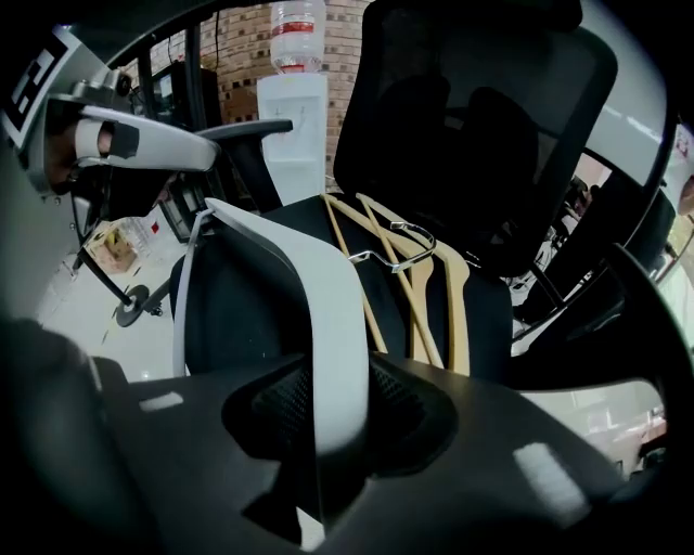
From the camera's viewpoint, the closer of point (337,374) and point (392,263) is point (337,374).
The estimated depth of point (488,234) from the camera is 23.4 centimetres.
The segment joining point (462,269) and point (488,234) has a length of 8.8 centimetres.
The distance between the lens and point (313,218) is 30.1 centimetres.
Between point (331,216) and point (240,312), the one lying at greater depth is point (331,216).
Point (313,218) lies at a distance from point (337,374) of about 27.7 centimetres.
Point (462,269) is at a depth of 24.0 centimetres.
